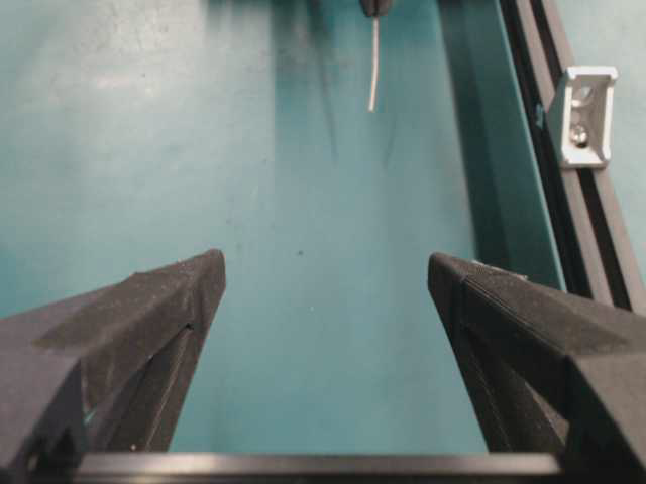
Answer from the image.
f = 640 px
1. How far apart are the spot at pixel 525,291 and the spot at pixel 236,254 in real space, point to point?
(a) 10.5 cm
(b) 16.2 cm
(b) 16.2 cm
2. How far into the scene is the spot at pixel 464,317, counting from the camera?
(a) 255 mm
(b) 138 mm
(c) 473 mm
(b) 138 mm
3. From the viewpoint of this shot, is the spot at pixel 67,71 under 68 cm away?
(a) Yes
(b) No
(a) Yes
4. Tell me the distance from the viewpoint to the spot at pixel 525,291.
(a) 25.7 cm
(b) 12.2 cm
(b) 12.2 cm
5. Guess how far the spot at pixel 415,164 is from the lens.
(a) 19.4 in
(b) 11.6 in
(b) 11.6 in
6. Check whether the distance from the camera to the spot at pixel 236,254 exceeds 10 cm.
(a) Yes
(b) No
(a) Yes
